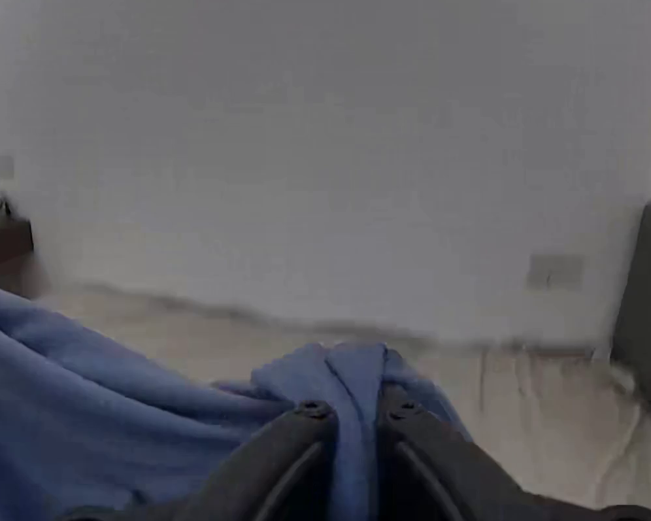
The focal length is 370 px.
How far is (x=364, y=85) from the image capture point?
90.0cm

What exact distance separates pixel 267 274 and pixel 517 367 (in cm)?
78.0

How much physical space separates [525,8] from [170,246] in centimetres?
129.2

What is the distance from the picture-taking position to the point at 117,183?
1.153 meters

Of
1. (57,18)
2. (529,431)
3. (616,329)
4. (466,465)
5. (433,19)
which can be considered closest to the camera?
(466,465)

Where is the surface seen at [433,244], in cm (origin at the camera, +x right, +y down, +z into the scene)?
(29.6, -4.1, 99.6)

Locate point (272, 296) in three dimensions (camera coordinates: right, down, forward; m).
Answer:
(-0.164, 0.112, 1.151)

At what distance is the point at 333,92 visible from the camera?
0.922 meters

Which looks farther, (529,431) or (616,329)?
(616,329)

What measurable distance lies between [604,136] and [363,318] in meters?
0.887

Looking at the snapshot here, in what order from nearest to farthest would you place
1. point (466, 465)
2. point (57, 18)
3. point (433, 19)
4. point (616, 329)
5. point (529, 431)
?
point (466, 465) < point (529, 431) < point (433, 19) < point (616, 329) < point (57, 18)

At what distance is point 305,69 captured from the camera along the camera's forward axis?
3.012 ft

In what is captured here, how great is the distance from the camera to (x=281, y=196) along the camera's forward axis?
3.422ft

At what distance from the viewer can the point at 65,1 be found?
3.219 feet

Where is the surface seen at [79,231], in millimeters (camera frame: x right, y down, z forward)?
(-966, -95, 1260)

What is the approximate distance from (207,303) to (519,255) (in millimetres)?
988

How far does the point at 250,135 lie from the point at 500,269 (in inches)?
31.81

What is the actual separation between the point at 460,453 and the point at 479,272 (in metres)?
1.004

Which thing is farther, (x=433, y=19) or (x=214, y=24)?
(x=214, y=24)

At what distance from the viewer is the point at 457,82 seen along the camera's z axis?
0.847 metres

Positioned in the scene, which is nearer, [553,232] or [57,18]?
[553,232]

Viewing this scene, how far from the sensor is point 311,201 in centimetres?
102.9

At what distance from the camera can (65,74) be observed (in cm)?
107.1
